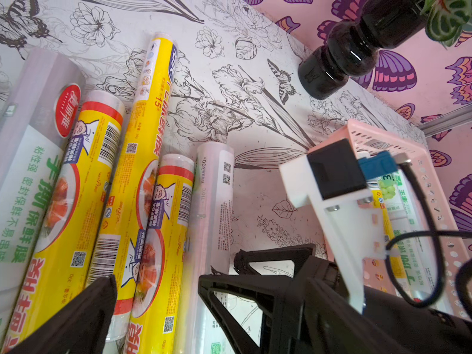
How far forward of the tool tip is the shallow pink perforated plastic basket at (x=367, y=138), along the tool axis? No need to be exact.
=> 25 centimeters
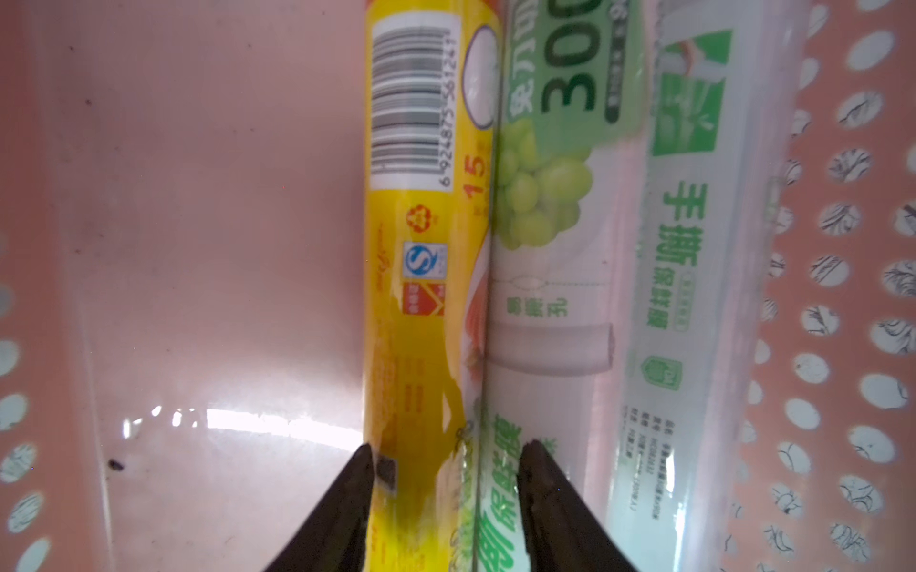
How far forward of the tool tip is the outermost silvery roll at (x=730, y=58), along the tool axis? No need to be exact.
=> 5 centimeters
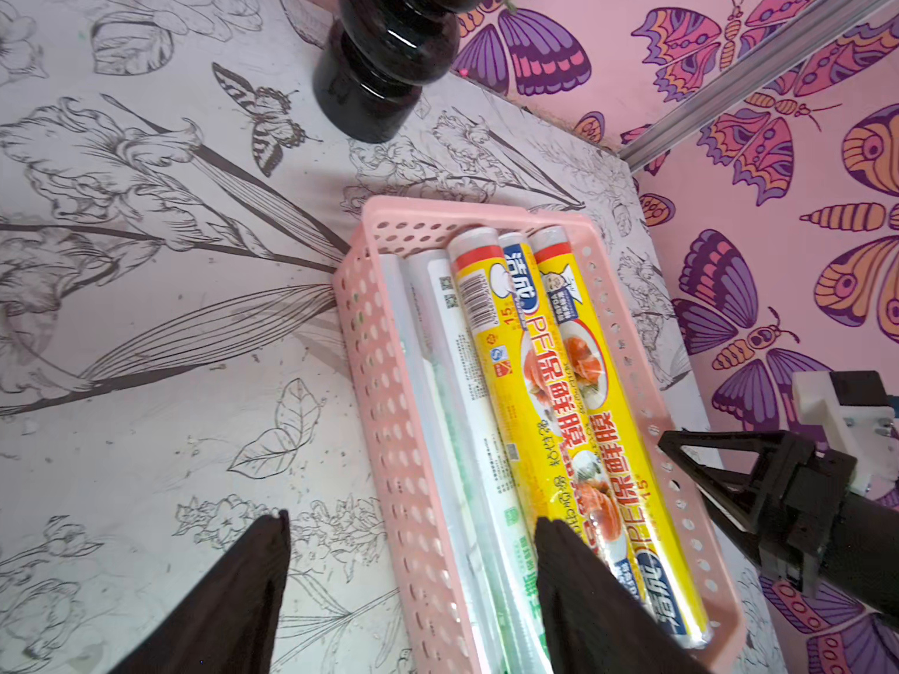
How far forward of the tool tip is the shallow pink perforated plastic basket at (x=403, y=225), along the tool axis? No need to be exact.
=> 19 centimeters
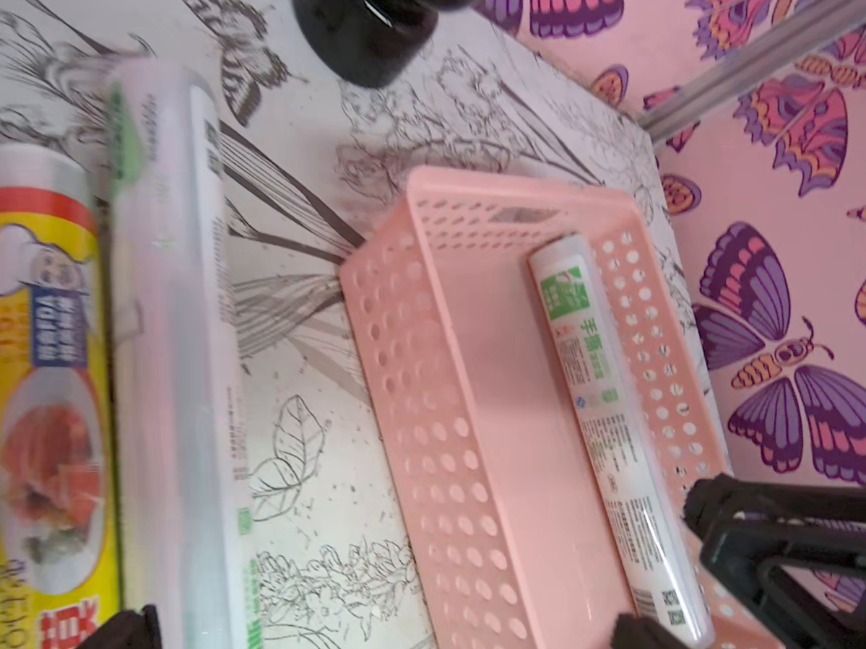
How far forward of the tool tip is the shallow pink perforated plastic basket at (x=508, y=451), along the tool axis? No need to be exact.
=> 21 centimeters
